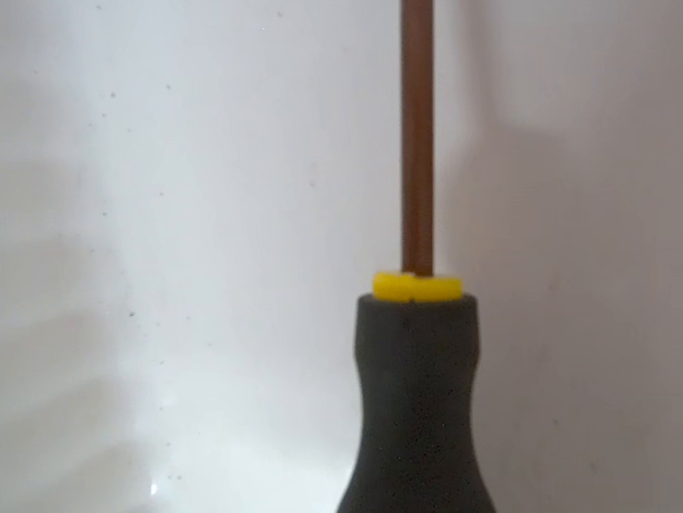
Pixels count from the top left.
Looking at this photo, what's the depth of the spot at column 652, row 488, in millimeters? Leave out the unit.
94
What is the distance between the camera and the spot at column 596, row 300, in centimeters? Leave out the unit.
9.1
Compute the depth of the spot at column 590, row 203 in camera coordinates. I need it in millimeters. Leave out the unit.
88
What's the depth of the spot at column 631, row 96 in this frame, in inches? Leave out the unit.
3.2
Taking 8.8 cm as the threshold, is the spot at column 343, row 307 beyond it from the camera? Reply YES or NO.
YES.
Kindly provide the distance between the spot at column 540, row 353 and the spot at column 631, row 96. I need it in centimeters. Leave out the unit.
4.3
